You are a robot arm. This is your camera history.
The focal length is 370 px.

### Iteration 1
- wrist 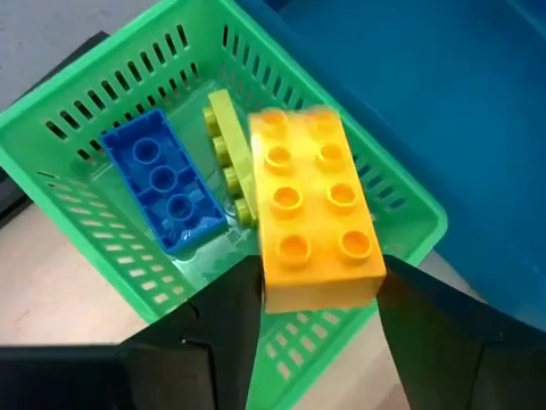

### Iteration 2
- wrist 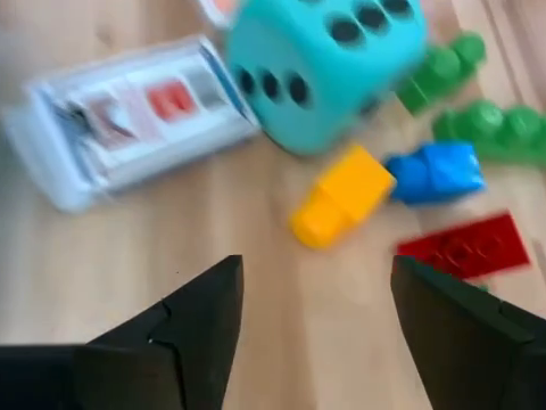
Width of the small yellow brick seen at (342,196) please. Approximately 3.3 centimetres.

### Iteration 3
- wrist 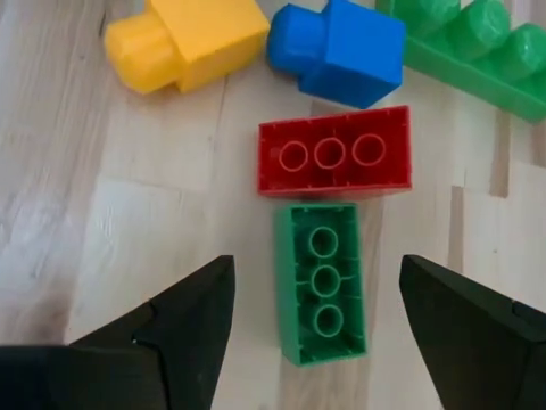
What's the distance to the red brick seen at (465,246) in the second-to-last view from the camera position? 20.9 centimetres.
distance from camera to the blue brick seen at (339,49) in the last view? Close to 15.5 centimetres.
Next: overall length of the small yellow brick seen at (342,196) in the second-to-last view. 6.1 centimetres, roughly.
